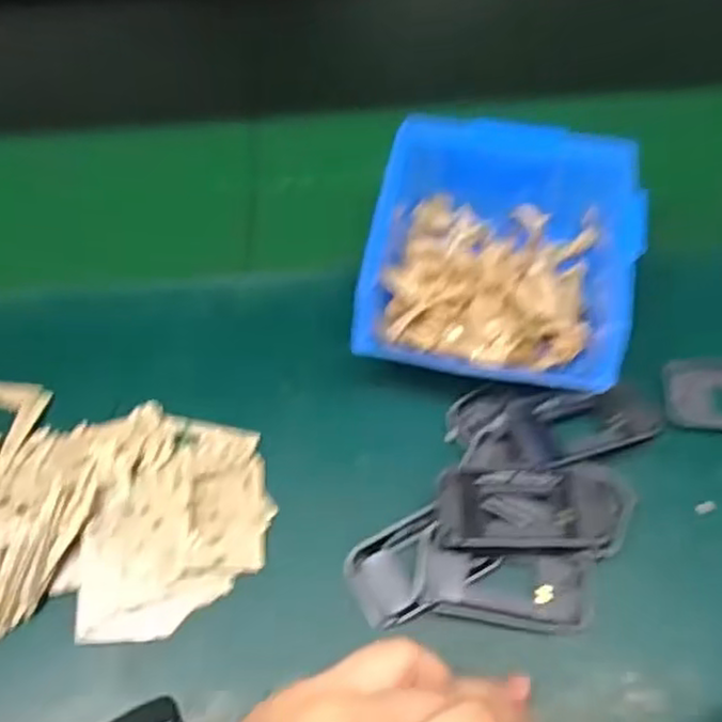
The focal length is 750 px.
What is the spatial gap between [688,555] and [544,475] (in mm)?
76

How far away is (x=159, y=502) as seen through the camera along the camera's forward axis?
13.82 inches

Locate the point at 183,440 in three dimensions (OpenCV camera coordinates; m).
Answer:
(-0.088, 0.040, 0.374)

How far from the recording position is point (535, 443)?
351mm

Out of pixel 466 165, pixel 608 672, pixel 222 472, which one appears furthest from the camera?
pixel 466 165

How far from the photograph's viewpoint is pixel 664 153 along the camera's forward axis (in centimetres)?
45.6

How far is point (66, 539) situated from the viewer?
34.4 cm

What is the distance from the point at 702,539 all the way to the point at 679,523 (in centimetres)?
1.2

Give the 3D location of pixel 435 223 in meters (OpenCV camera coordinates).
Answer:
(0.043, -0.079, 0.432)

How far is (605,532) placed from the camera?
33.1cm

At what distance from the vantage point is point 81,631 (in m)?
0.331

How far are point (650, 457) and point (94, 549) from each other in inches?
10.41

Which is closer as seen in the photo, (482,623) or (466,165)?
(482,623)

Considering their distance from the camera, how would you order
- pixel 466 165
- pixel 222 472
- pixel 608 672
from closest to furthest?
pixel 608 672 → pixel 222 472 → pixel 466 165

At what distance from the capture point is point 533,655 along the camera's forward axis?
0.324 meters

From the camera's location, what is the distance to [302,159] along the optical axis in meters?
0.493

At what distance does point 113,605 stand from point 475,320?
8.46 inches

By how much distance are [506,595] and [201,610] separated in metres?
0.137

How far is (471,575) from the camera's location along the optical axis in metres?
0.335

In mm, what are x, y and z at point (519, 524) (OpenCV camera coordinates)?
(71, 73, 336)

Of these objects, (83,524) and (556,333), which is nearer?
(83,524)

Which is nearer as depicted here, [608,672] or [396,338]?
[608,672]

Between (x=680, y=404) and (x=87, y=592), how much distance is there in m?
0.296
